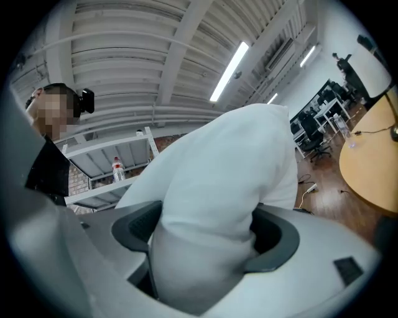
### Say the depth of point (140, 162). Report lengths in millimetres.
1306 millimetres

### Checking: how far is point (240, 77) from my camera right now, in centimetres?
182 centimetres

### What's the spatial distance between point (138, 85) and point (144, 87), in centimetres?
11 centimetres

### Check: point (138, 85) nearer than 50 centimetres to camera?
no

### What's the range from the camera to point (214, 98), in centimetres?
167 centimetres

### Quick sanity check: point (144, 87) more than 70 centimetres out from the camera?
yes

